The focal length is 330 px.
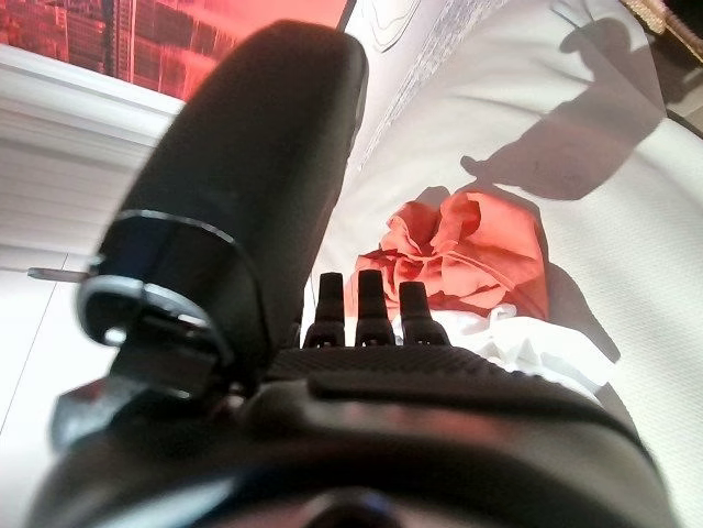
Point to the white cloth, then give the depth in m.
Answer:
(539, 342), 0.262 m

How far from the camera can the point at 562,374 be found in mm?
259

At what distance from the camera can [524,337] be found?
26.6 centimetres

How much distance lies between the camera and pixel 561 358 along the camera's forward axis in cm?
25.8

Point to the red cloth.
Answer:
(467,248)

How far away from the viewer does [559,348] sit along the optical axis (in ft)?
0.85

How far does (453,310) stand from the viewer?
1.041 ft
